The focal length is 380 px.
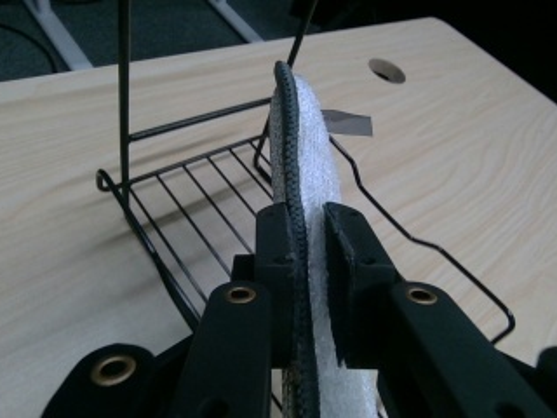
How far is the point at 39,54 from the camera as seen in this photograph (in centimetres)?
117.1

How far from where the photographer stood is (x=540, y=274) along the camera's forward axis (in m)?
0.319

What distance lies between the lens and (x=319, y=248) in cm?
10.0

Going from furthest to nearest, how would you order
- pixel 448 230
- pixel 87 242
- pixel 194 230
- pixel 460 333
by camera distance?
pixel 448 230 → pixel 194 230 → pixel 87 242 → pixel 460 333

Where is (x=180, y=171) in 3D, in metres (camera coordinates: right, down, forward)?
(-0.069, -0.026, 0.264)

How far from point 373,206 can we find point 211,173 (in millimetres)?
130

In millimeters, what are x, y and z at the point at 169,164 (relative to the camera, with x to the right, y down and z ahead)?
(-77, -31, 265)

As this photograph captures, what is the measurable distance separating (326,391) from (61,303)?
0.526ft

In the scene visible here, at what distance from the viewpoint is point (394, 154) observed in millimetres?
353

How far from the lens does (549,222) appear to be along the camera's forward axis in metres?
0.367

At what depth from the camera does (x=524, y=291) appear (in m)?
0.301

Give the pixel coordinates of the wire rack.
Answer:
(192, 185)

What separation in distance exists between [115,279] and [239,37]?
1612 millimetres

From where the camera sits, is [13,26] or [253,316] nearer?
[253,316]

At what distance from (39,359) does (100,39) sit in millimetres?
1408

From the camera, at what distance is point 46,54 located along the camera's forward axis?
46.44 inches

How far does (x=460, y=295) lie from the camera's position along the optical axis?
27.7 cm

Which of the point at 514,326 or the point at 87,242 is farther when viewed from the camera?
the point at 514,326
